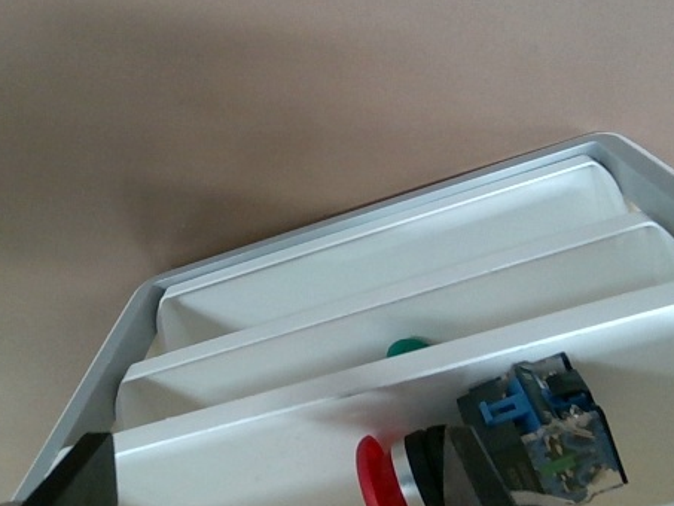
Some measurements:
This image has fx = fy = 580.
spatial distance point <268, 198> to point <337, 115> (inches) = 2.5
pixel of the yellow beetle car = not in the image
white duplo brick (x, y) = not in frame
